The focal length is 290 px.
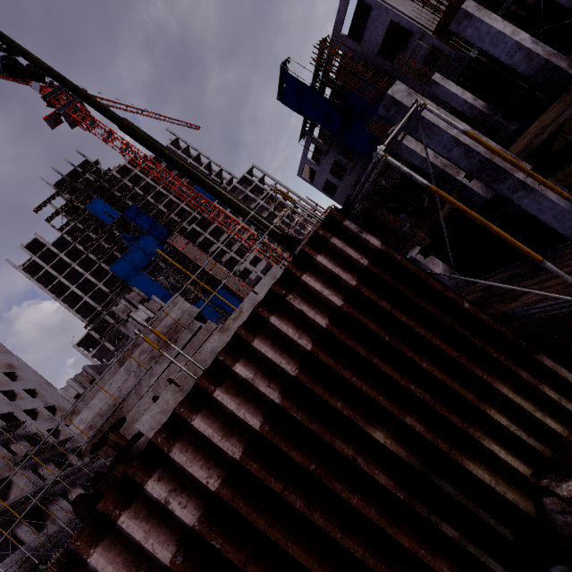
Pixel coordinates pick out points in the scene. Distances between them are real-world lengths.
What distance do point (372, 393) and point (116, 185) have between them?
87817 millimetres

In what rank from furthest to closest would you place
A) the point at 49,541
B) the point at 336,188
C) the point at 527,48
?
1. the point at 336,188
2. the point at 49,541
3. the point at 527,48

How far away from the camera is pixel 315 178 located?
4369cm

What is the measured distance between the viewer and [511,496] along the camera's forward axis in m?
4.68

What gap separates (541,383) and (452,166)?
462 inches

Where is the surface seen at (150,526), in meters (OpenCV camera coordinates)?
(-1.90, 3.38, 4.02)

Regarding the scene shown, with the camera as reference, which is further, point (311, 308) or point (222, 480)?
point (311, 308)

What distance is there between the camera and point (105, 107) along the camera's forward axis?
23.9 feet

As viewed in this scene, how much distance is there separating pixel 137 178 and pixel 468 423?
91.7 metres

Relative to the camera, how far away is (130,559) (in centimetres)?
392

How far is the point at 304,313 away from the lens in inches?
203

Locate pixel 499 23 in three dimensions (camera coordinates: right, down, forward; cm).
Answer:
(675, -831, 906)

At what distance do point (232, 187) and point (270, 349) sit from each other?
76754mm

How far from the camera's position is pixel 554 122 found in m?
7.84

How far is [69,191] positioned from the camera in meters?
77.7

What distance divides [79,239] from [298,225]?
178 ft

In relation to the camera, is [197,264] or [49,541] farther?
[197,264]

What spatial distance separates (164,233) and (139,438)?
234ft

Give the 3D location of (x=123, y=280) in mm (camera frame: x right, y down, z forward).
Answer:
(-37505, -1343, 66125)

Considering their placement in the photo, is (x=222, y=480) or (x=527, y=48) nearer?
(x=222, y=480)

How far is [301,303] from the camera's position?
5.19 m

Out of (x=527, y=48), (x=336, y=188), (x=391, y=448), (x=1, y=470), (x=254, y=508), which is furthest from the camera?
(x=336, y=188)

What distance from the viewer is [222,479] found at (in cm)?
428
